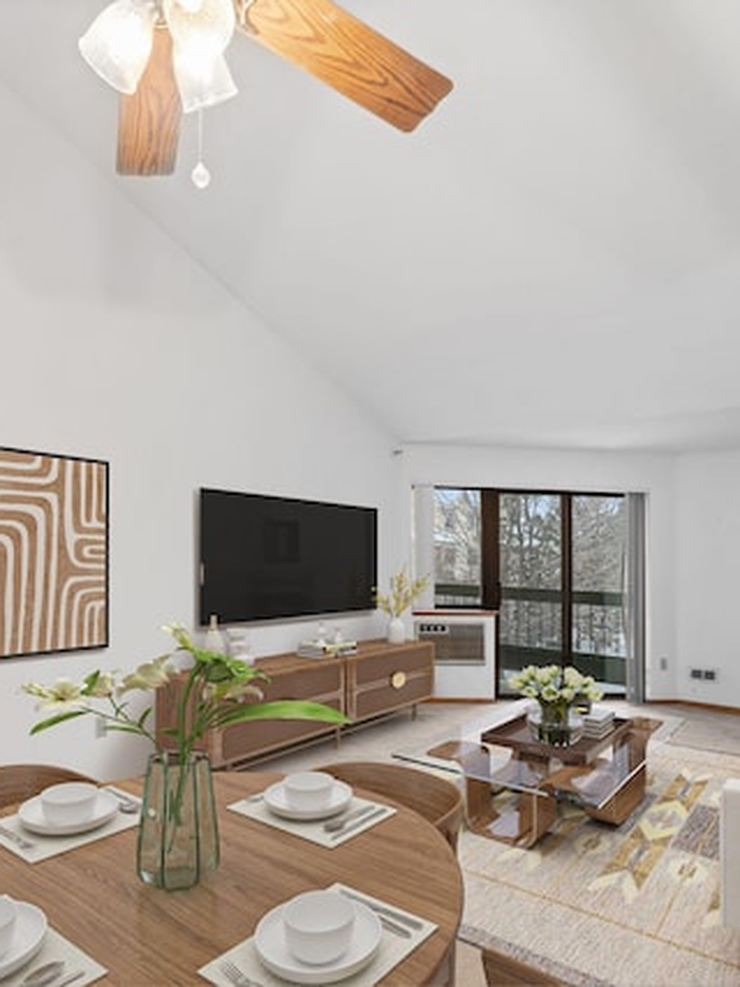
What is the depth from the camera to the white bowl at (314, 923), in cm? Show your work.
Edge pixels: (319, 890), (319, 966)
True span across the line of sight ≈ 11.5 cm
Apparent span = 966 − 890 = 76 px
Focal length ≈ 760 px
Distance from the camera = focal length × true span ÷ apparent span = 760 × 11.5 ÷ 76 = 115.0 cm
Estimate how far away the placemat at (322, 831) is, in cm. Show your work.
Edge pixels: (226, 807), (396, 809)
True span across the line of sight ≈ 37.4 cm
Apparent span = √((396 − 226)² + (809 − 807)²) = 170 px
Distance from the camera = focal length × true span ÷ apparent span = 760 × 37.4 ÷ 170 = 167.2 cm
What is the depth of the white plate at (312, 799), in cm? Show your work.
Edge pixels: (265, 806), (351, 792)
True span across the line of sight ≈ 19.4 cm
Apparent span = √((351 − 265)² + (806 − 792)²) = 87 px
Distance from the camera = focal length × true span ÷ apparent span = 760 × 19.4 ÷ 87 = 169.5 cm
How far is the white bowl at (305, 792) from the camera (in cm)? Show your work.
Edge pixels: (283, 788), (334, 788)
True span across the line of sight ≈ 11.7 cm
Apparent span = 334 − 283 = 51 px
Distance from the camera = focal length × true span ÷ apparent span = 760 × 11.7 ÷ 51 = 174.4 cm
